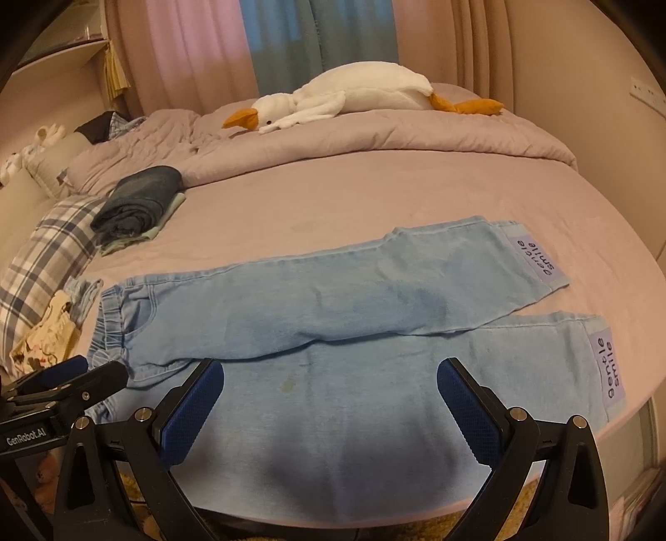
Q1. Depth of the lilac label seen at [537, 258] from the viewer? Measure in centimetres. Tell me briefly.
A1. It's roughly 26.8 centimetres from the lens.

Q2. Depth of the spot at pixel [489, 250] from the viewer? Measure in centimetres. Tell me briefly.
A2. It's roughly 28.9 centimetres from the lens.

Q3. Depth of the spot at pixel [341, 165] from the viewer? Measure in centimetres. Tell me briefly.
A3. It's roughly 52.9 centimetres from the lens.

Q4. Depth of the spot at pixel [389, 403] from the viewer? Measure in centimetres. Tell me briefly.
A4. It's roughly 19.6 centimetres from the lens.

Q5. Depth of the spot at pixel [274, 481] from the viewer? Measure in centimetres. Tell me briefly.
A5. It's roughly 16.2 centimetres from the lens.

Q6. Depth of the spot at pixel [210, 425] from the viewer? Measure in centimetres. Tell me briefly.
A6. It's roughly 19.9 centimetres from the lens.

